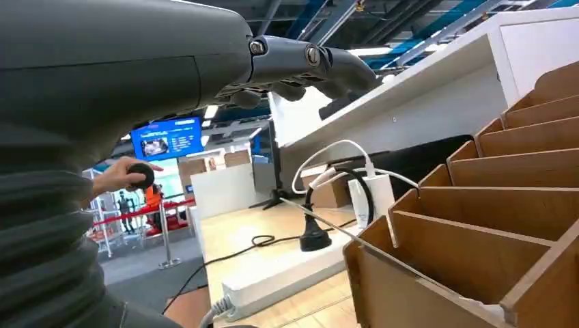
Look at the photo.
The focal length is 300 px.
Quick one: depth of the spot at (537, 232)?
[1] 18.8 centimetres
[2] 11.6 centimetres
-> 2
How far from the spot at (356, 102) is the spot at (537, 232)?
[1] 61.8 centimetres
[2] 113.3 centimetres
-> 1
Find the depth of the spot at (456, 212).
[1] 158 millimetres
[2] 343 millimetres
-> 1
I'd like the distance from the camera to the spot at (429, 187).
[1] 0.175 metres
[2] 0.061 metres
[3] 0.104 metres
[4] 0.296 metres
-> 1
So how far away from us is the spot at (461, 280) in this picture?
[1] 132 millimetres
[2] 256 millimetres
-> 1
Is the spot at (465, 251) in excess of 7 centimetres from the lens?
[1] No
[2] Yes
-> 2
